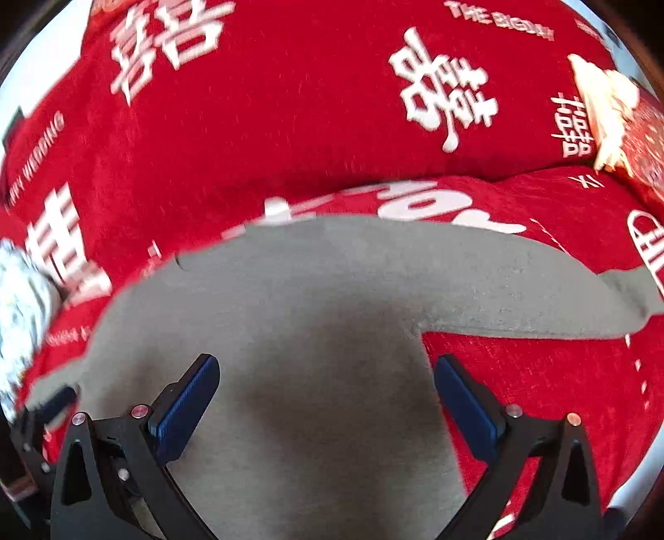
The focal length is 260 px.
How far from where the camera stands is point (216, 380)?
0.104 meters

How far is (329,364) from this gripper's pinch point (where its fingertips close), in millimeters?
53

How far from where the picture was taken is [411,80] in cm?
26.4

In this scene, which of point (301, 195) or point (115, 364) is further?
point (301, 195)

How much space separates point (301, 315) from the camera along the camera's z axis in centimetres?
21.5

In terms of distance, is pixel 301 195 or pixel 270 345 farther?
pixel 301 195

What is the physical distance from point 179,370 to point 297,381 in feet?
0.395

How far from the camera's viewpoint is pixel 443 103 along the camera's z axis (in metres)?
0.279

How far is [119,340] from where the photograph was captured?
0.250 m

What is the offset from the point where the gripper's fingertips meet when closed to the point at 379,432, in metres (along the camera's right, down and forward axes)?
(0.033, 0.057, 0.009)

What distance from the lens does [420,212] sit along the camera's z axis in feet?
0.981

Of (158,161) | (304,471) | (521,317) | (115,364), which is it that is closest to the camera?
(304,471)

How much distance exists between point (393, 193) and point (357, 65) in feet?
0.663

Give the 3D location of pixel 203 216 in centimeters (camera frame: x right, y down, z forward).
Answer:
(-19.8, -10.9, 37.2)

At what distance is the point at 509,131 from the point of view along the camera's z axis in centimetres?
29.7

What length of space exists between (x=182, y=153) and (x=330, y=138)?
0.710 ft

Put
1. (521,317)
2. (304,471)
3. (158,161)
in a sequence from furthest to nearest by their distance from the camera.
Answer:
(158,161) → (521,317) → (304,471)

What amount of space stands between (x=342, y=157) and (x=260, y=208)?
153 mm

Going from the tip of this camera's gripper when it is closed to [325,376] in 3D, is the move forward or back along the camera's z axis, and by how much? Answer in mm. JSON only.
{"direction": "forward", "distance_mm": 43}

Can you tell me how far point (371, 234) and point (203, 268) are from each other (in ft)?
0.719

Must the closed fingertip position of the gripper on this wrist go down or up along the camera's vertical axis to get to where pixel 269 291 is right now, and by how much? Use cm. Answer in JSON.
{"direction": "up", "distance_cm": 2.8}

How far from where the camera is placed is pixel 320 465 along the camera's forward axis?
13.2 cm

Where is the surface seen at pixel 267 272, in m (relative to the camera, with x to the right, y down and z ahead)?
(-0.061, -0.011, 0.266)

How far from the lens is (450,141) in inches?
12.21

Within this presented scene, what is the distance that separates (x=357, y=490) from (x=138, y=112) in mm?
532

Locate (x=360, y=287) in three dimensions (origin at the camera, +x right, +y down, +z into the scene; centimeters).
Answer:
(3.0, 0.3, 21.9)

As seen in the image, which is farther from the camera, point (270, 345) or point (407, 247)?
point (407, 247)
